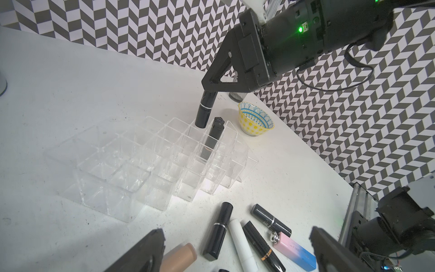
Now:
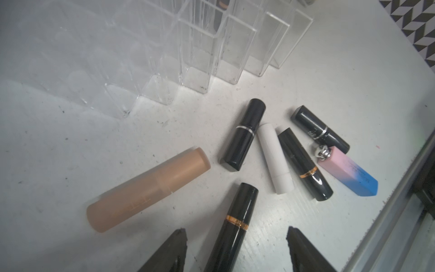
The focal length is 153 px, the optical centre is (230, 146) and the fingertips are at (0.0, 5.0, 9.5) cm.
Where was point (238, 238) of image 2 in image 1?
out of view
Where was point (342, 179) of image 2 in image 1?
[290, 257]
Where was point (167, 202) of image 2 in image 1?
out of view
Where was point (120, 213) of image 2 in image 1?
out of view
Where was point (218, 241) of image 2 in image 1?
out of view
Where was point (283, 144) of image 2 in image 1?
[246, 233]
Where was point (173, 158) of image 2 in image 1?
[168, 254]
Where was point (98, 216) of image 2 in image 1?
out of view
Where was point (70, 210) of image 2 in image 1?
out of view
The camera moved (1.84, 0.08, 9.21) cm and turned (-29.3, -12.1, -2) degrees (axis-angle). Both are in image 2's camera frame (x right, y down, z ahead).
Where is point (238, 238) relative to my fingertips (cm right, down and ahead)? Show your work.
Same point in image 1: out of view, so can't triangulate
Depth by eye ≈ 12.0 cm
Right of the camera ≈ 0.6 cm
Down from the camera ≈ 6.7 cm
From the fingertips = (right, down, depth) − fingertips = (0.6, 6.7, 12.0) − (0.0, 5.0, 9.5) = (0.6, 1.7, 2.5) cm
Would closing now pinch that exact spot? no
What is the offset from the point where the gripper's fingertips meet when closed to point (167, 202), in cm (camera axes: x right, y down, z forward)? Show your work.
Same point in image 1: out of view, so can't triangulate
Depth by eye ≈ 13.0 cm
Right of the camera ≈ -5.4 cm
Down from the camera ≈ 4.5 cm
From the fingertips = (right, down, depth) − fingertips = (-5.4, 4.5, 13.0) − (0.0, 5.0, 9.5) = (-5.4, -0.5, 3.5) cm
Would closing now pinch that exact spot? no
